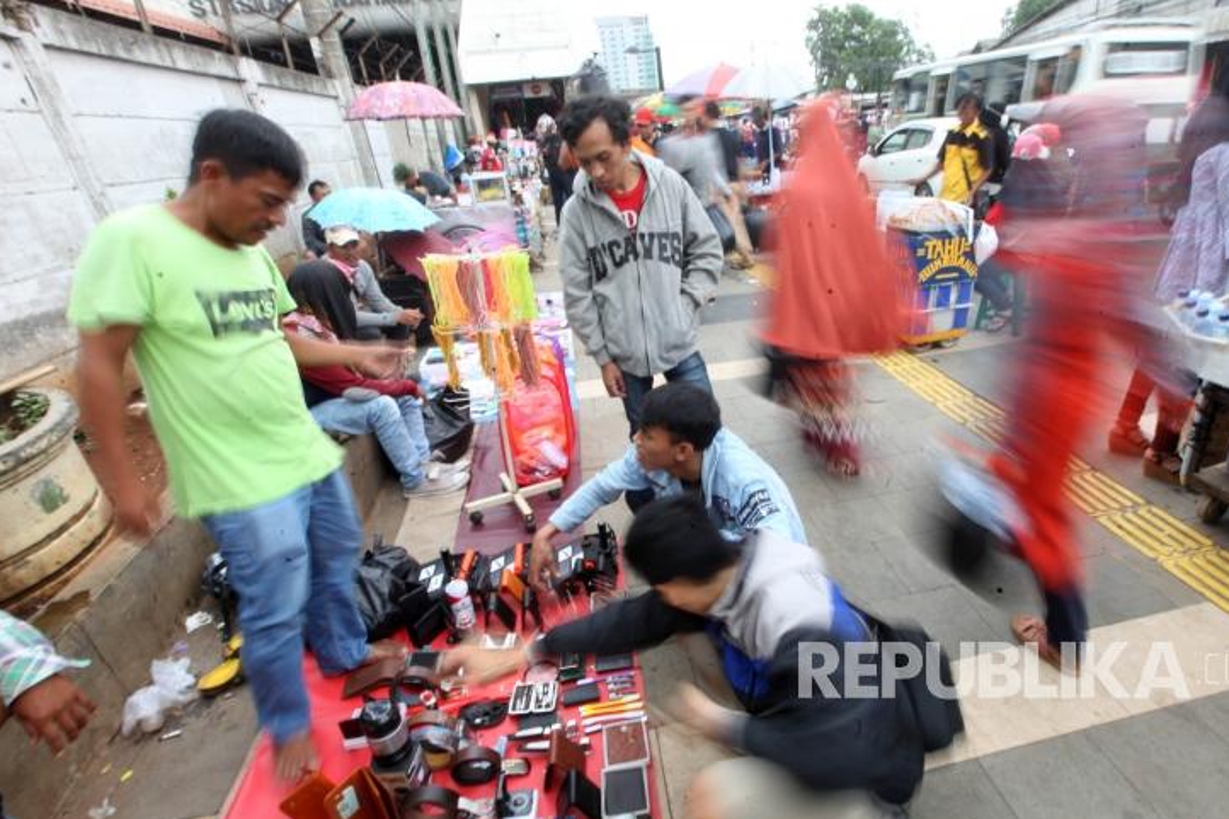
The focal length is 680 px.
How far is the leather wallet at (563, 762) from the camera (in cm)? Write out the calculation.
Opposite edges: (562, 728), (554, 789)
Real span ≈ 19.7 cm
Apparent span = sqrt((562 - 554)^2 + (789 - 728)^2) = 62 px
Distance = focal length * real span / apparent span = 680 * 19.7 / 62 = 216.1 cm
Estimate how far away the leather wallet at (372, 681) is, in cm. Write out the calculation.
Opposite edges: (342, 690), (403, 664)
Real span ≈ 26.2 cm
Apparent span = sqrt((403 - 342)^2 + (690 - 664)^2) = 66 px
Distance = focal length * real span / apparent span = 680 * 26.2 / 66 = 269.9 cm
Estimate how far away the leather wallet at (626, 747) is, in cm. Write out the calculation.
Opposite edges: (602, 744), (649, 744)
Real span ≈ 16.5 cm
Apparent span = 649 - 602 = 47 px
Distance = focal length * real span / apparent span = 680 * 16.5 / 47 = 238.7 cm
